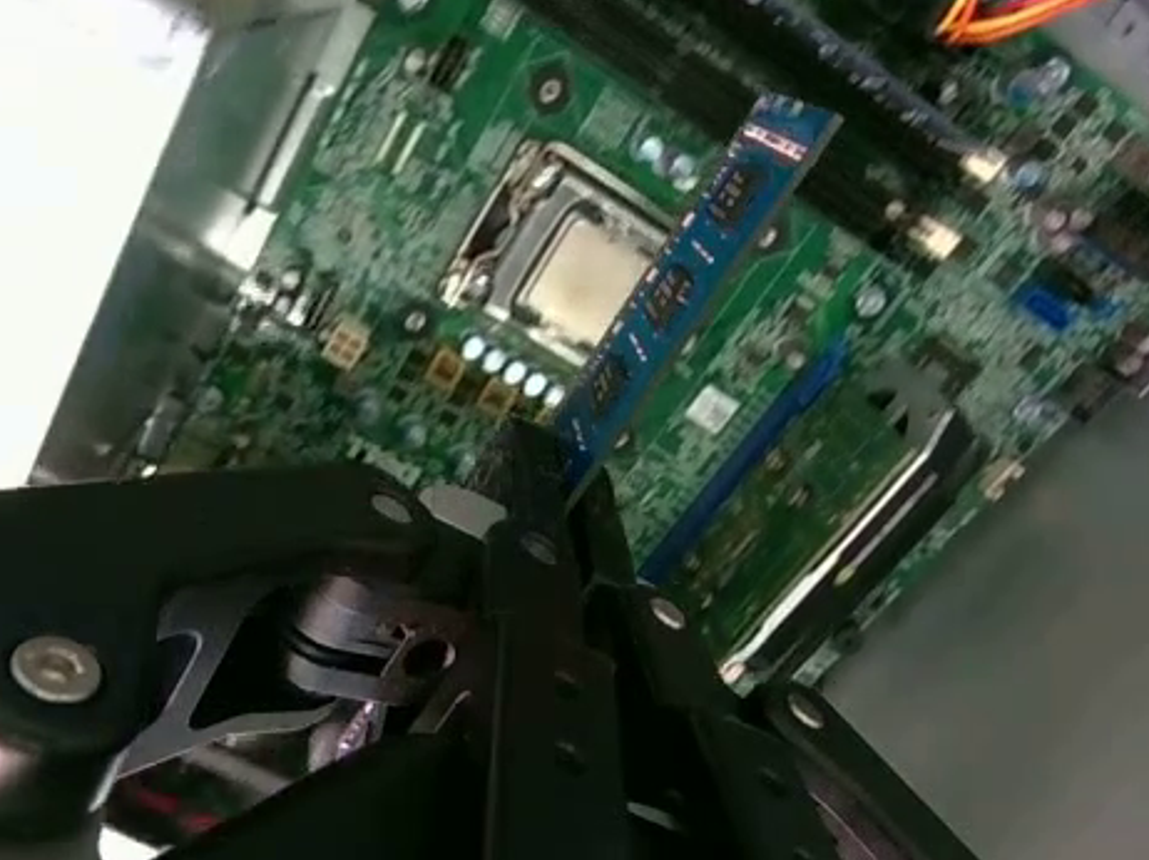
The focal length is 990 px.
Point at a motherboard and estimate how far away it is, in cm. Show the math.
Pixel: (948, 289)
Endpoints: (303, 149), (1068, 424)
Size in the image = √((1068 - 303)² + (424 - 149)²) = 813 px
Actual size ≈ 25.3 cm
Depth = focal length · actual size / size in the image = 990 · 25.3 / 813 = 30.8 cm
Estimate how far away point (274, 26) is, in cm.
18.3
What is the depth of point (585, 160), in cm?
27.4
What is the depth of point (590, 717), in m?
0.094
